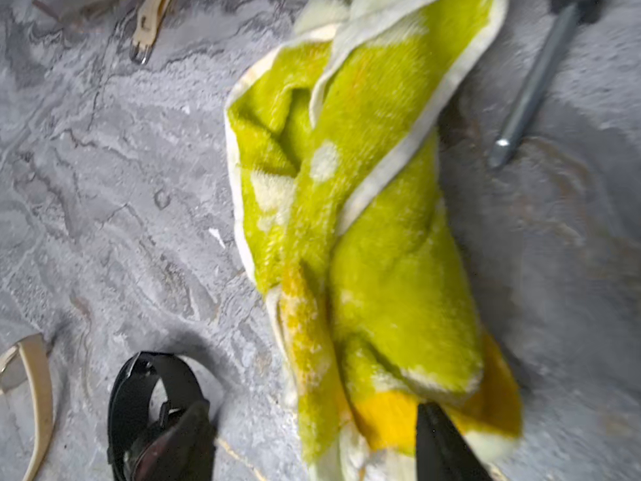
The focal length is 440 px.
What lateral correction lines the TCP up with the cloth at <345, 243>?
Right: 1.0 centimeters.

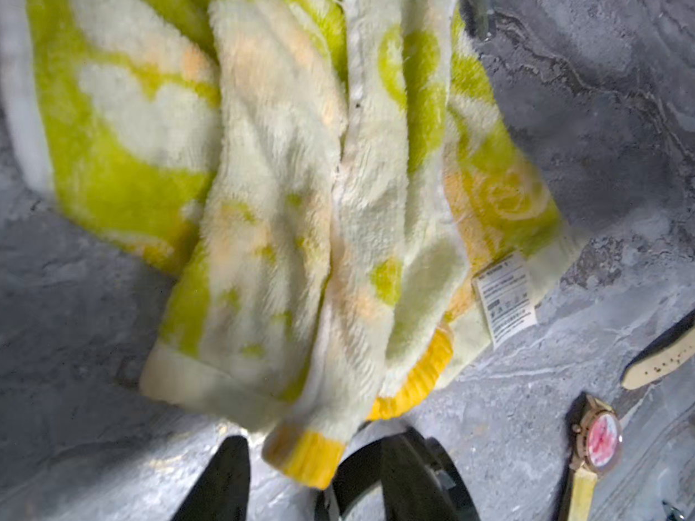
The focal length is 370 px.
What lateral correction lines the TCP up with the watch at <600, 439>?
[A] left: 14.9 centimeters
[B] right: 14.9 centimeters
[B] right: 14.9 centimeters

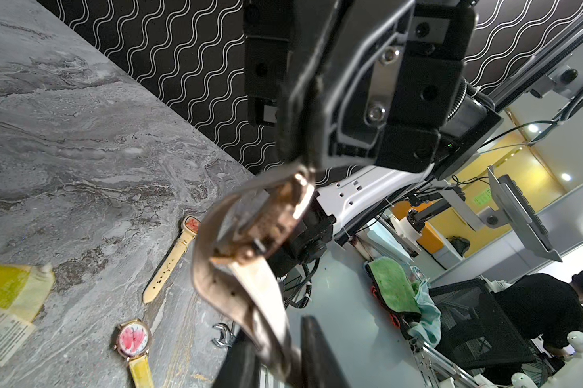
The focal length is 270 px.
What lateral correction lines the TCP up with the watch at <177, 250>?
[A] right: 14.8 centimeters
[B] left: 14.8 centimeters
[B] left: 14.8 centimeters

